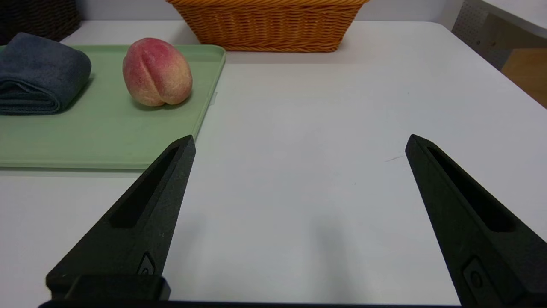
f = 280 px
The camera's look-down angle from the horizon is 43°.
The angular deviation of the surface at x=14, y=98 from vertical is 4°.
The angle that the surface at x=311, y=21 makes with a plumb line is 21°.
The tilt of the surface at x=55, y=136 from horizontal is 0°.
